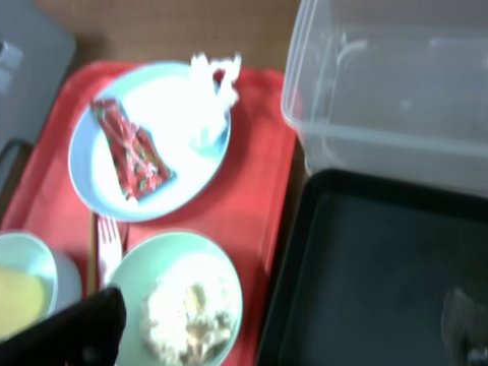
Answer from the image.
Q: If a hand at the photo's centre reaches for the black tray at [398, 242], does it go right or left?
A: Right.
Q: Numbering the items starting from the image's left edge, which gets number 1, the red wrapper or the yellow cup?
A: The yellow cup.
Q: From the camera's view, which side of the yellow cup, left or right, is farther from the gripper?
A: Left.
Q: If this photo were placed immediately to the right of another photo, would the red wrapper be closer to the join than to this photo's outer edge?
A: Yes.
